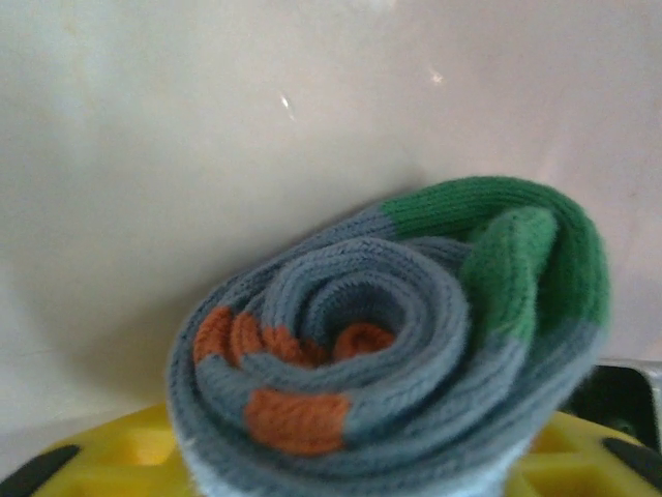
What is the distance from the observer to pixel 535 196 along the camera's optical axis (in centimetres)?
7.2

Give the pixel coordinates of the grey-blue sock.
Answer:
(393, 342)

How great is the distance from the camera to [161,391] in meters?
0.078

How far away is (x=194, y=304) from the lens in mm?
73

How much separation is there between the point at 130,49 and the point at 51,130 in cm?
1.5

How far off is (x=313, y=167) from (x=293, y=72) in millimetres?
16

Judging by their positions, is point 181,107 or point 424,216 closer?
point 181,107

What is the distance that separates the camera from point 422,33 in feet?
0.232

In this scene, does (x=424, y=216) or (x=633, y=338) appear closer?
(x=424, y=216)

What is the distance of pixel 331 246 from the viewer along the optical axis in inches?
2.81

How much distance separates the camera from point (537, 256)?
0.207ft

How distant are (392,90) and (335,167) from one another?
1.7cm

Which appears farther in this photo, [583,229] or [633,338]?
[633,338]

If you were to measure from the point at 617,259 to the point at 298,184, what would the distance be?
133 millimetres

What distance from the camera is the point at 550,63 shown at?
3.49 inches

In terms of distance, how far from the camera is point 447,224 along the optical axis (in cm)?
7.9

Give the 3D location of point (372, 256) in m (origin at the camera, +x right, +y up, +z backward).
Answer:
(0.007, -0.001, -0.070)

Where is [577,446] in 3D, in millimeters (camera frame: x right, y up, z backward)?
(38, -30, -62)
